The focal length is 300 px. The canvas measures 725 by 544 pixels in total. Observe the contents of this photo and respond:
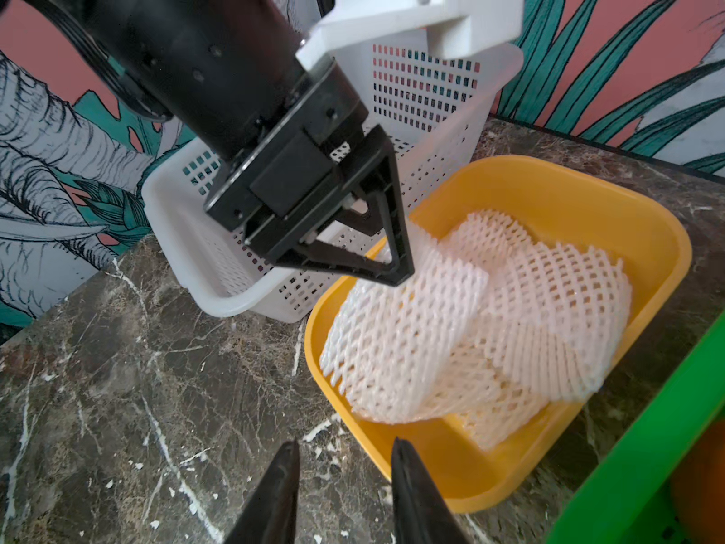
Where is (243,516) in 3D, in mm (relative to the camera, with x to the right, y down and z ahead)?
(-25, 48, 61)

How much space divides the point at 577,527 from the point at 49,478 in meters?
0.442

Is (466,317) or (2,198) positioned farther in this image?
(2,198)

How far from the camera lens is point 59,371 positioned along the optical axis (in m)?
0.356

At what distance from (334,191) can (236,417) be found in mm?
246

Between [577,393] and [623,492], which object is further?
[577,393]

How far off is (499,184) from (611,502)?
0.224m

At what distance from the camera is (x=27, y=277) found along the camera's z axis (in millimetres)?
434

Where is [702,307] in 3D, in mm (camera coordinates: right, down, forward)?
(247, 24, 238)

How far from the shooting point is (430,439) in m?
0.222

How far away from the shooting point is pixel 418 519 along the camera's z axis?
63 mm

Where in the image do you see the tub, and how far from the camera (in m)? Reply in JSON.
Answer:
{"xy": [570, 197], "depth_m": 0.251}

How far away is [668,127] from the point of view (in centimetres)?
32.1

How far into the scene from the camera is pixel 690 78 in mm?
291

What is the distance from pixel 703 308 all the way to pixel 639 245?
0.073 m

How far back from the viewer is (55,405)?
12.98 inches

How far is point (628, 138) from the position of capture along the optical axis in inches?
13.78

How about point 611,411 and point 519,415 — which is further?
point 611,411
